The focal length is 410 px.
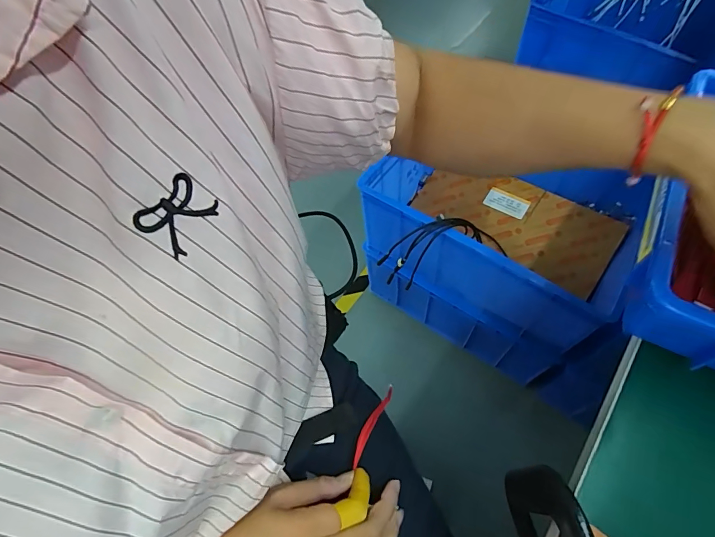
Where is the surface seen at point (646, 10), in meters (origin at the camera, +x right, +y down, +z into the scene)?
(0.903, -0.800, 1.229)

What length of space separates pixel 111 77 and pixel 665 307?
344 mm

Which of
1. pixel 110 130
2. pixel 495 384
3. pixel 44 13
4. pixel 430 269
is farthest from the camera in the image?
pixel 495 384

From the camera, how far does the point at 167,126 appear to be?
0.636 ft

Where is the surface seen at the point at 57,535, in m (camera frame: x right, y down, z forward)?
(-0.145, 0.130, 0.205)

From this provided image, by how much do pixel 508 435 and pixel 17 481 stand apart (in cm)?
90.4

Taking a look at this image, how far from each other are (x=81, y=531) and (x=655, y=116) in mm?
401

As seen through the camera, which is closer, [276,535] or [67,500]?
[67,500]

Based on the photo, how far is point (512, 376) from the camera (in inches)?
38.69

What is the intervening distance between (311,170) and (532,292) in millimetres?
545

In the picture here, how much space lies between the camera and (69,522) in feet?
0.683

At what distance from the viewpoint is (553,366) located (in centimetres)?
83.7

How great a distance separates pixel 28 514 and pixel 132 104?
0.195 meters

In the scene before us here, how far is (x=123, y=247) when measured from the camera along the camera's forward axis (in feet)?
0.648

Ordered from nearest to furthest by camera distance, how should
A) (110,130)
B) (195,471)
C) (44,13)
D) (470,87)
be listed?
(44,13), (110,130), (195,471), (470,87)

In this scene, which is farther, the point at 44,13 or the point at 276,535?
the point at 276,535

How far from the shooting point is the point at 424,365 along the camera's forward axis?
3.471 ft

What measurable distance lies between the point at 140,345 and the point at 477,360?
952 mm

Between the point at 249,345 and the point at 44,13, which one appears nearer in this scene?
the point at 44,13

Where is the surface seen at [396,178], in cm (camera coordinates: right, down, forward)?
(9.3, -20.3, 93.3)

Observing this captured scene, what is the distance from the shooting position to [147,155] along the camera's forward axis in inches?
7.55

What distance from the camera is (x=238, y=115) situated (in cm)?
22.3

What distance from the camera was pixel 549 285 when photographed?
67.9 centimetres
